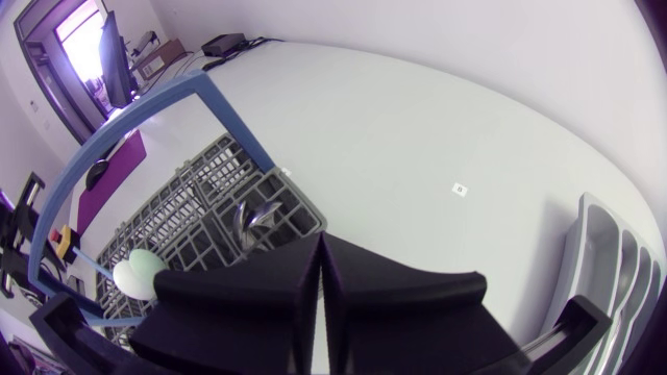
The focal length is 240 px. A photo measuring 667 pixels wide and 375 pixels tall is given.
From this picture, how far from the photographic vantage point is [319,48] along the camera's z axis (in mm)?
600

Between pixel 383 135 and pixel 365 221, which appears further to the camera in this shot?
pixel 383 135

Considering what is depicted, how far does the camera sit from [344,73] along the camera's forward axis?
474 mm

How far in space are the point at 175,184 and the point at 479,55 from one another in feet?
1.699

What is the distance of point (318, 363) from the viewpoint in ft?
0.568

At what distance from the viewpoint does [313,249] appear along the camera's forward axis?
3.07 inches

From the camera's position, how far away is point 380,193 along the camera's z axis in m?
0.278

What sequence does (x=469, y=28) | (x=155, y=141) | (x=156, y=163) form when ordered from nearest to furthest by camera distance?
1. (x=469, y=28)
2. (x=156, y=163)
3. (x=155, y=141)

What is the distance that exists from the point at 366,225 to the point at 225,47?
85.1 centimetres

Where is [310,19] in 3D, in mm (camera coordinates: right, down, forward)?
(-40, -444, 566)

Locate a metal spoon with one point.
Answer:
(255,220)

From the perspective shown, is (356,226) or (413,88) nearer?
(356,226)

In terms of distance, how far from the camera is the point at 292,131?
0.385 metres

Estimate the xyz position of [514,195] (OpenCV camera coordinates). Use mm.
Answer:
(240, 25, 227)

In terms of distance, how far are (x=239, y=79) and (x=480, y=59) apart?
59.2 centimetres

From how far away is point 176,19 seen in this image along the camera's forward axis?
122.5cm

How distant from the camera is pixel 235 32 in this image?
0.881 m

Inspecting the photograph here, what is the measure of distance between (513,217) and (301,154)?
30.1cm
